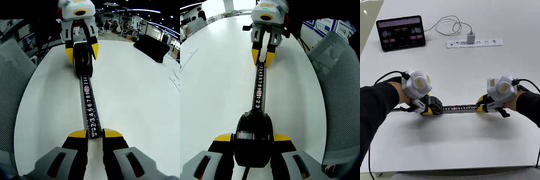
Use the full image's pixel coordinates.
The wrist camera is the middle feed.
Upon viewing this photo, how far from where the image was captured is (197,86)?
0.17 metres

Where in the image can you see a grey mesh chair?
[343,93]

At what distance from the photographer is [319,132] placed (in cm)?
16.2

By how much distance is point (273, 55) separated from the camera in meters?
0.20

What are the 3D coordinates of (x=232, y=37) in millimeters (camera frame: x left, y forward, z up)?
(192, 333, 299)

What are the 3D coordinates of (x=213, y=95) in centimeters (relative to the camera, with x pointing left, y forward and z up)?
(14.1, 16.3, -1.3)

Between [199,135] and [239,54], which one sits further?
[239,54]

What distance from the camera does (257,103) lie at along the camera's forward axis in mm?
168

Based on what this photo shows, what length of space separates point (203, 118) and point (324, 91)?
0.38 m

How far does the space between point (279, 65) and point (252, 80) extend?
4.11 inches

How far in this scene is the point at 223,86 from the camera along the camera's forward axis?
18.0 centimetres

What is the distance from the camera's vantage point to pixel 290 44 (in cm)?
34.5

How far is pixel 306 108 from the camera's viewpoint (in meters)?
0.19

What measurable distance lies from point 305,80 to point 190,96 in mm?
357

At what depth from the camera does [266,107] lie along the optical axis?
0.566 ft

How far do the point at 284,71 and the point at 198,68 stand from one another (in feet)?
1.03

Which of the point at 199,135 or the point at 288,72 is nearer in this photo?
the point at 199,135

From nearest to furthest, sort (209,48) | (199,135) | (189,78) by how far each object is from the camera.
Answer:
(199,135) → (189,78) → (209,48)
